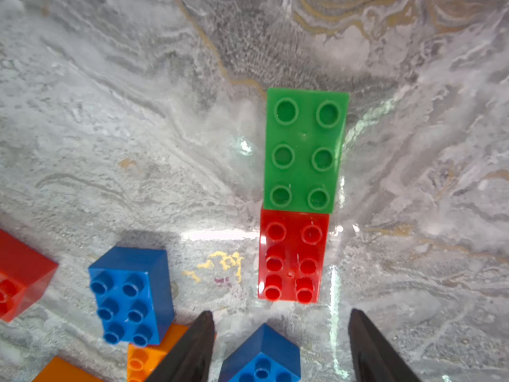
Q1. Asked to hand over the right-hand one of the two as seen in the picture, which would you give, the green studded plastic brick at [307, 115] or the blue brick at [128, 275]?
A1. the green studded plastic brick

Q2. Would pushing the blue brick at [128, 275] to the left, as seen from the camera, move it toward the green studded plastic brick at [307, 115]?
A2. no

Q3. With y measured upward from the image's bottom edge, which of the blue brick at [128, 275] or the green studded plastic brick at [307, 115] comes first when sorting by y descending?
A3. the green studded plastic brick

